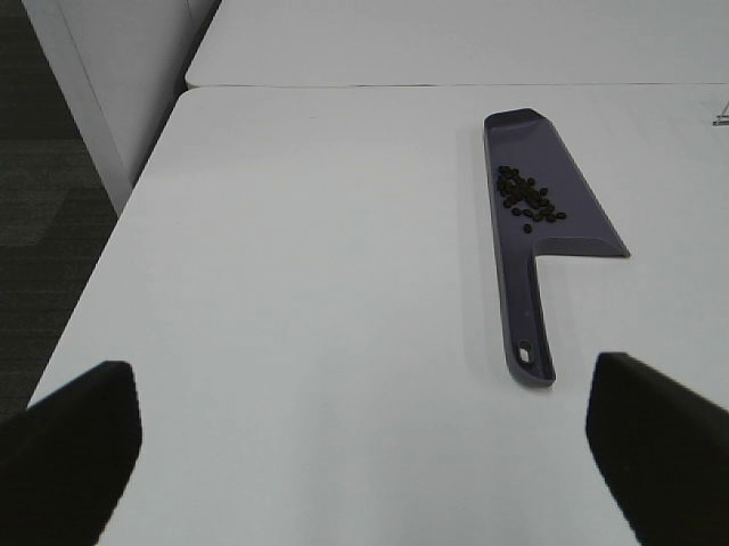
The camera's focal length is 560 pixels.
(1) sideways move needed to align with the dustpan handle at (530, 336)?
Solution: My estimate is 12.8 cm to the right.
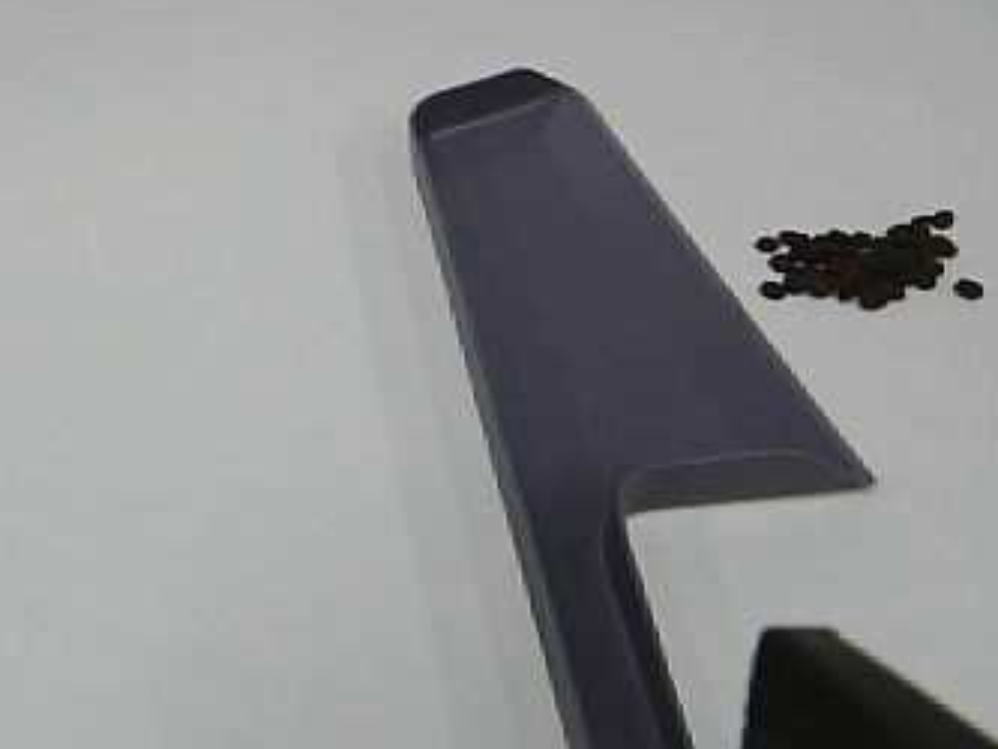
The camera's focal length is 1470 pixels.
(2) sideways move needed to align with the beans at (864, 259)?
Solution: My estimate is 20.3 cm to the right.
